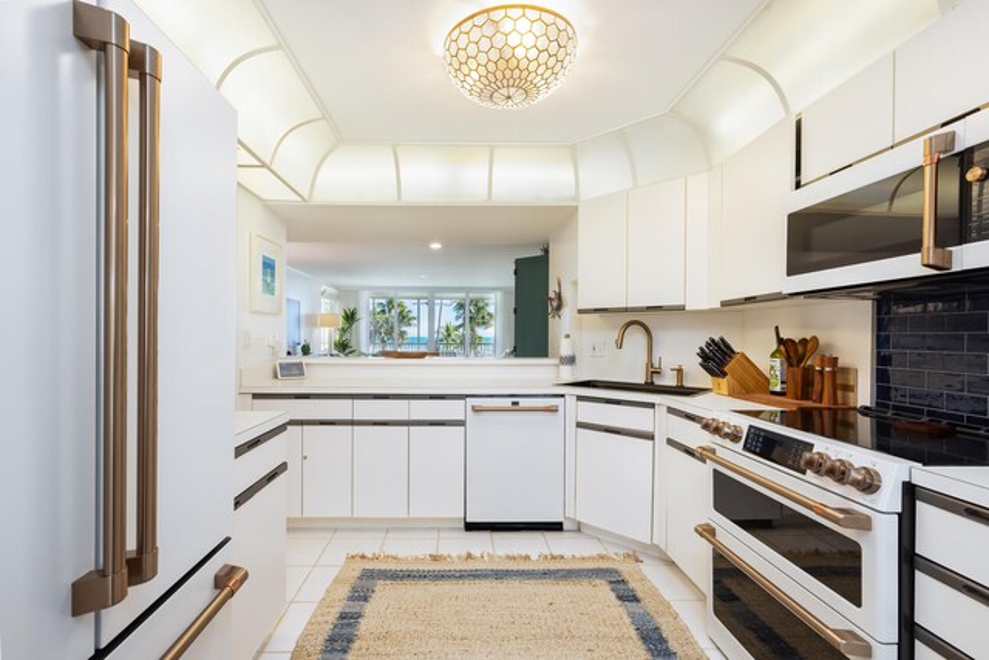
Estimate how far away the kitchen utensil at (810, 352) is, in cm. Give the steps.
Opposite edges: (812, 335), (806, 365)
Physical size ≈ 13.6 cm
Apparent size = √((812 - 806)² + (365 - 335)²) = 31 px
Focal length ≈ 490 px
Distance from the camera = focal length · physical size / apparent size = 490 · 13.6 / 31 = 215.0 cm
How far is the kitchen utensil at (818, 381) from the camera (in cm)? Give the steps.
Opposite edges: (819, 355), (816, 402)
Physical size ≈ 20.6 cm
Apparent size = √((819 - 816)² + (402 - 355)²) = 47 px
Distance from the camera = focal length · physical size / apparent size = 490 · 20.6 / 47 = 214.8 cm
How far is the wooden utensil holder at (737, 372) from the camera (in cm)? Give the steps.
Opposite edges: (712, 378), (768, 378)
Physical size ≈ 28.1 cm
Apparent size = 768 - 712 = 56 px
Distance from the camera = focal length · physical size / apparent size = 490 · 28.1 / 56 = 245.9 cm
